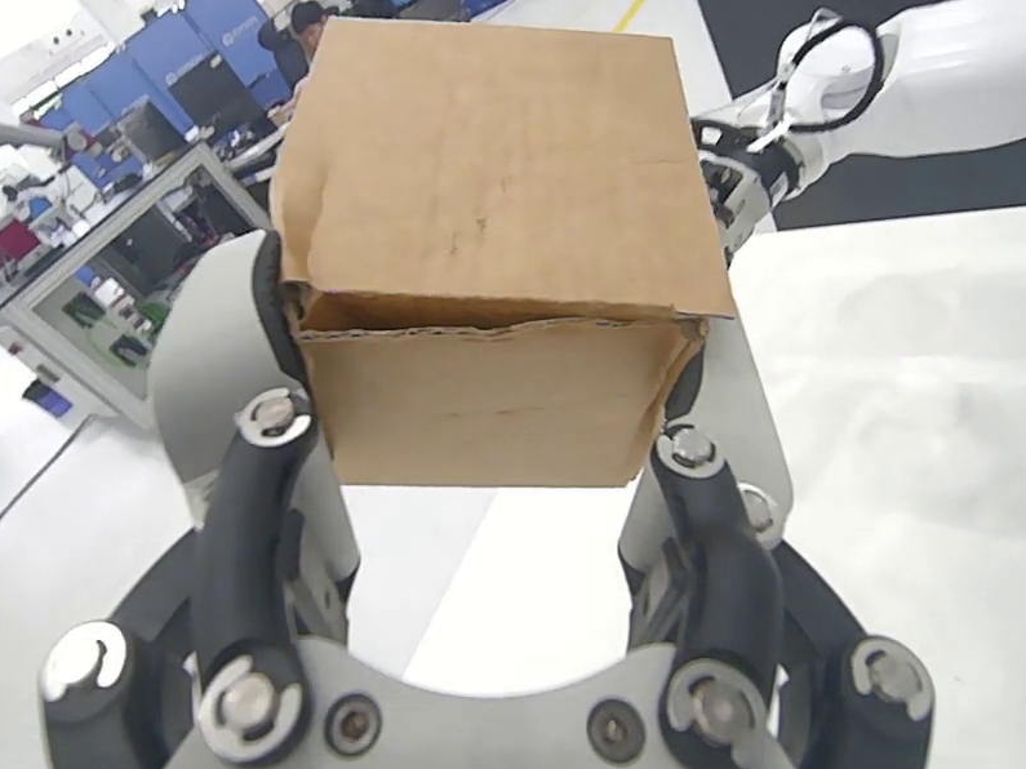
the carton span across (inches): 3.0
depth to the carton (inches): 4.1
